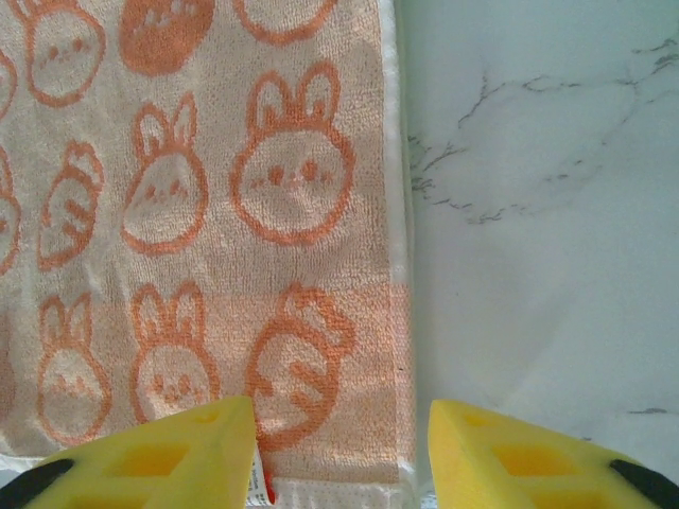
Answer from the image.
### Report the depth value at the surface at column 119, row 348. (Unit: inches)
Looks like 7.4 in.

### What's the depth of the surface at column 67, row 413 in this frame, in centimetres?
Looks like 19.9 cm.

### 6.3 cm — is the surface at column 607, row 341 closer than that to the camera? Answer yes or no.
No

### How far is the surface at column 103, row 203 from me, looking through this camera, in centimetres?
It's roughly 19.4 cm from the lens.

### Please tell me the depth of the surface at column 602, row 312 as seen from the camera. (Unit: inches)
Close to 4.8 in.

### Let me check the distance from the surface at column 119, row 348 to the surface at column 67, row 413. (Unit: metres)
Looks like 0.048 m.

